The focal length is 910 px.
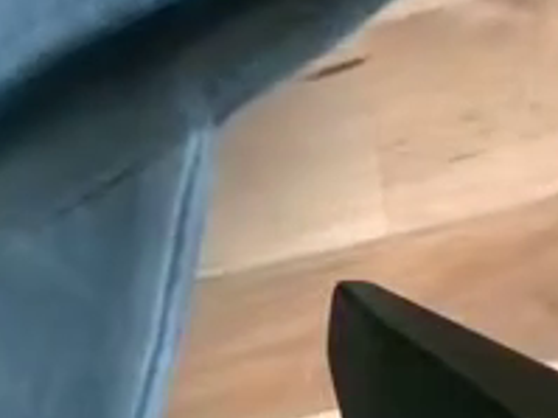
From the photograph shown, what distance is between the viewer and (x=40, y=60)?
0.396 ft

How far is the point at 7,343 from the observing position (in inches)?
6.37

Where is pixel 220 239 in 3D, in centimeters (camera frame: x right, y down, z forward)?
(-1.2, 0.6, 17.6)

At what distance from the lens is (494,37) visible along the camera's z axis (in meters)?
0.17

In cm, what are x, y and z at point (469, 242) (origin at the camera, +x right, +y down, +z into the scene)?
(3.5, 0.6, 19.0)

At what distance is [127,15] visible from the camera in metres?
0.12

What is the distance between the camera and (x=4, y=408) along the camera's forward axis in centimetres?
16.6

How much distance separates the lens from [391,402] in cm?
9.7

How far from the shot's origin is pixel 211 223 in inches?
6.84

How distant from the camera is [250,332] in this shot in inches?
7.53

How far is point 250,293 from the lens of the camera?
185mm
